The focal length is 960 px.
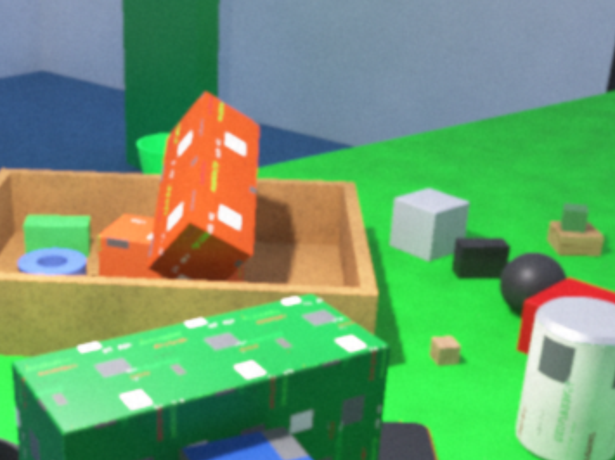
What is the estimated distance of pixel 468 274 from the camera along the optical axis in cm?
103.8

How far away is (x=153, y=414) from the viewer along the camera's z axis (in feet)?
1.17

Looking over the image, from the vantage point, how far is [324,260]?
1.06 metres

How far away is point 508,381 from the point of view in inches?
32.99

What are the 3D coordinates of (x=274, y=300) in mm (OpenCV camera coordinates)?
(-28, 59, 809)

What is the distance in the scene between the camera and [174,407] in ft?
1.18

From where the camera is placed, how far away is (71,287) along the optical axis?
31.53 inches

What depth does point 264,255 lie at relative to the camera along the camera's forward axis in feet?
3.49

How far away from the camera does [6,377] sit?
2.586 feet

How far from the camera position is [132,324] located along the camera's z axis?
2.673ft

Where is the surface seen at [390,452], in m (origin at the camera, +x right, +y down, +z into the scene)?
(0.062, 0.166, 0.709)
